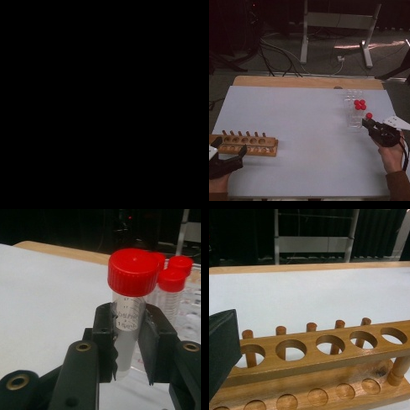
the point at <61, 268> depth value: 443 millimeters
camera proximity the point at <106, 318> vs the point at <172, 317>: the point at <106, 318>
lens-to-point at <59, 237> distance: 1610 millimeters
